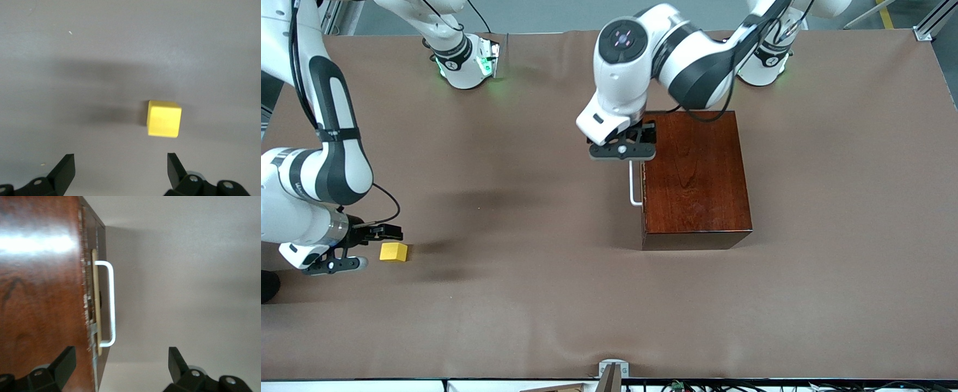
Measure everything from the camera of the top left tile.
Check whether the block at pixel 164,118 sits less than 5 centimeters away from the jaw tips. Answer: no
